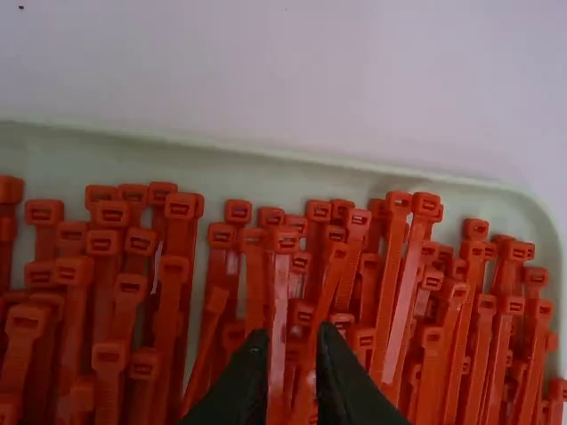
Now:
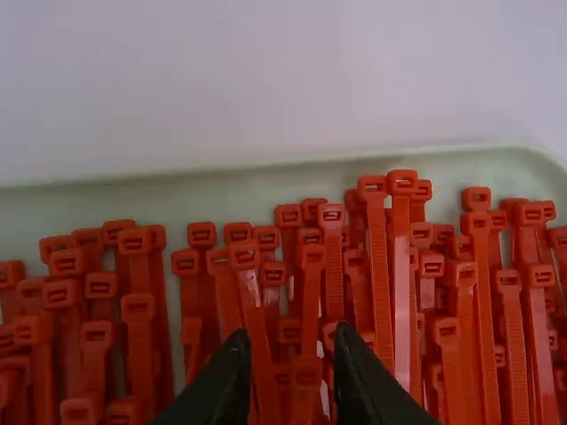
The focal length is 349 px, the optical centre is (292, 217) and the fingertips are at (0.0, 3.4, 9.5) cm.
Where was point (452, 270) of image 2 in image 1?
[447, 287]
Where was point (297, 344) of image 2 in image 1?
[307, 328]
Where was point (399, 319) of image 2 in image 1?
[396, 320]
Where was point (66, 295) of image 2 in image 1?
[109, 245]
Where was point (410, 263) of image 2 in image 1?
[416, 275]
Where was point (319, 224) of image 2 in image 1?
[347, 225]
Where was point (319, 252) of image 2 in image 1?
[345, 251]
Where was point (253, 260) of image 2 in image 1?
[292, 247]
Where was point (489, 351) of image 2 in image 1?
[459, 360]
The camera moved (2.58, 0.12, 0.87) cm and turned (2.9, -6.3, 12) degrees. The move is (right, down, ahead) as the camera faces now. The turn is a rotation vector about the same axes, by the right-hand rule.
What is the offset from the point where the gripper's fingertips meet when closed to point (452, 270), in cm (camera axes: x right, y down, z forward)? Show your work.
In image 1: (447, 287)
Lens distortion: small
With the camera's turn undone = (447, 287) rotated by (-2.9, 6.3, -12) degrees = (511, 270)
Disparity in x = 511 − 452 = 59 px
Pixels from centre = 511 − 292 = 219 px
Depth = (focal length × move right − pixels from centre × move ahead) ÷ disparity = (349 × 2.58 − 219 × 0.87) ÷ 59 = (900.42 − 190.53) ÷ 59 = 709.89 ÷ 59 = 12.0 cm
Right of the camera = (x − centre x) × depth ÷ focal length = (452 − 292) × 12.0 ÷ 349 = 5.5 cm
Down from the camera = (y − centre y) × depth ÷ focal length = (270 − 217) × 12.0 ÷ 349 = 1.8 cm
Offset = (right, down, depth) − fingertips = (5.5, 1.8, 12.0) − (0.0, 3.4, 9.5) = (5.5, -1.6, 2.5) cm
If I closed now, would that point be between the fingertips? no
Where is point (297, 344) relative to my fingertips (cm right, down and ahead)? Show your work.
In image 1: (307, 328)
Lens distortion: small
With the camera's turn undone = (307, 328) rotated by (-2.9, 6.3, -12) degrees = (372, 340)
Disparity in x = 372 − 297 = 75 px
Pixels from centre = 372 − 292 = 80 px
Depth = (focal length × move right − pixels from centre × move ahead) ÷ disparity = (349 × 2.58 − 80 × 0.87) ÷ 75 = (900.42 − 69.6) ÷ 75 = 830.82 ÷ 75 = 11.1 cm
Right of the camera = (x − centre x) × depth ÷ focal length = (297 − 292) × 11.1 ÷ 349 = 0.2 cm
Down from the camera = (y − centre y) × depth ÷ focal length = (344 − 217) × 11.1 ÷ 349 = 4.0 cm
Offset = (right, down, depth) − fingertips = (0.2, 4.0, 11.1) − (0.0, 3.4, 9.5) = (0.2, 0.6, 1.6) cm
If I closed now, would that point be between the fingertips? maybe
